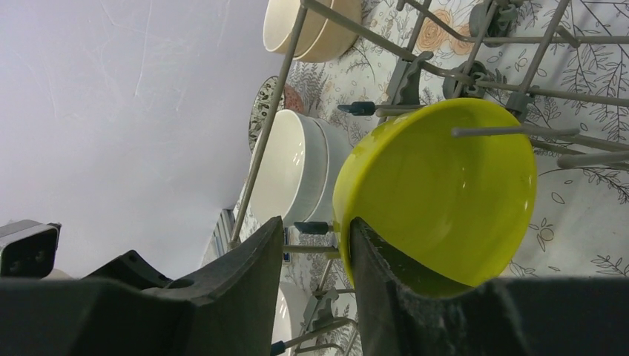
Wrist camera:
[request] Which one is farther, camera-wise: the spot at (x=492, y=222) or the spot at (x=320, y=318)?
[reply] spot at (x=320, y=318)
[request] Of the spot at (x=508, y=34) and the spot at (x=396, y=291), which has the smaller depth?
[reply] spot at (x=396, y=291)
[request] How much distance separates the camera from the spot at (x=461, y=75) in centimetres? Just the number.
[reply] 22.1
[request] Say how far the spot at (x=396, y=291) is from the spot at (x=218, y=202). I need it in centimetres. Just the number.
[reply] 69.9
